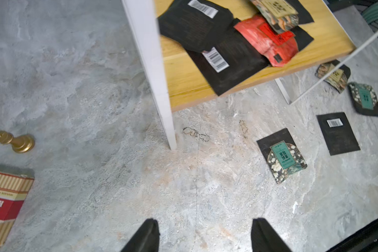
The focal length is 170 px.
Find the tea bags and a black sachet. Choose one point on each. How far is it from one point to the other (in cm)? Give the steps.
Tea bags: at (259, 28), depth ≈ 21.5 cm
Black sachet: at (230, 64), depth ≈ 19.9 cm
Offset in the image plane ≈ 6.3 cm
Depth offset = 21.5 - 19.9 = 1.6 cm
Distance = √(offset in the image plane² + depth offset²) = √(6.3² + 1.6²) = 6.5 cm
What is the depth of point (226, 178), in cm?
32.4
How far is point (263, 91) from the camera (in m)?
0.40
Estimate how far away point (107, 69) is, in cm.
35.8
